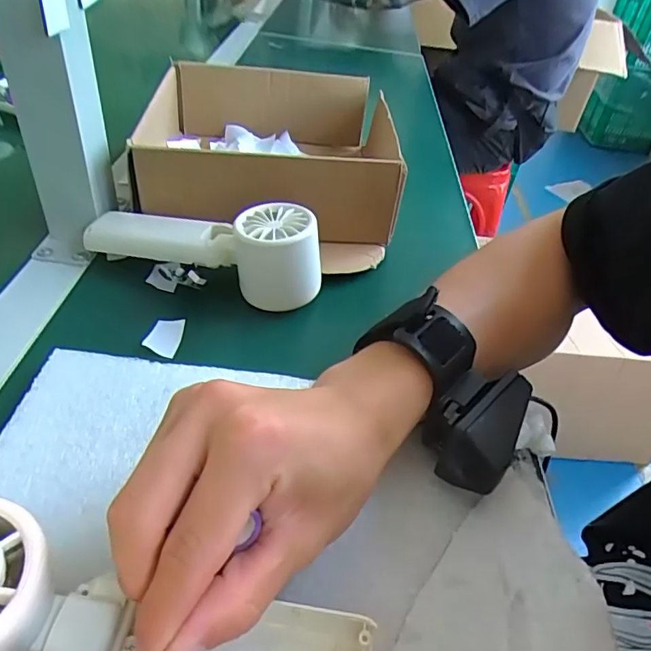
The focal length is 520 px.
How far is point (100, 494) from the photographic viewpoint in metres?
0.237

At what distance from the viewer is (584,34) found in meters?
1.151

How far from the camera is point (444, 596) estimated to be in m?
0.216

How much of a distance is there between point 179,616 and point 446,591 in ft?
0.380

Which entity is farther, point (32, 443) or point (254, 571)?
point (32, 443)

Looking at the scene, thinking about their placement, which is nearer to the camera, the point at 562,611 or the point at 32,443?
the point at 562,611

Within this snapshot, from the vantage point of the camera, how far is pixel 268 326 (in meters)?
0.349

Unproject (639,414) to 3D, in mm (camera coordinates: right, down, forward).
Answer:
(699, 199, 1161)

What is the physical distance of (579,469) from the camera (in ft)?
3.952

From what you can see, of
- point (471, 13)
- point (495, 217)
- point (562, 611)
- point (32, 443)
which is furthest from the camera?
point (495, 217)

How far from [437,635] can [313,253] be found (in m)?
0.220

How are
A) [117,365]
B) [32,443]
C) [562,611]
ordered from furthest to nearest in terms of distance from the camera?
[117,365] > [32,443] > [562,611]

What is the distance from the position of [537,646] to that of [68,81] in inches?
15.14

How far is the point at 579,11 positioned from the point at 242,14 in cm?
70.9

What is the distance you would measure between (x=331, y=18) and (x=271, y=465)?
3.892ft

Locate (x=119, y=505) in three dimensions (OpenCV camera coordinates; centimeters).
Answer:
(-6.3, 5.5, 15.9)

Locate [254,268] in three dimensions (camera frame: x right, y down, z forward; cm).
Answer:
(-4.6, -3.7, 33.5)

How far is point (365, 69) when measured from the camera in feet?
3.444

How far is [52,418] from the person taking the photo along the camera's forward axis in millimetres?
263

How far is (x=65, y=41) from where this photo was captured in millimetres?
312

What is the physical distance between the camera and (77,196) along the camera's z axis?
375 millimetres

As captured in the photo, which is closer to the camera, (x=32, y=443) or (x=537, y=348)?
(x=32, y=443)

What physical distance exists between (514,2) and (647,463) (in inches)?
40.90
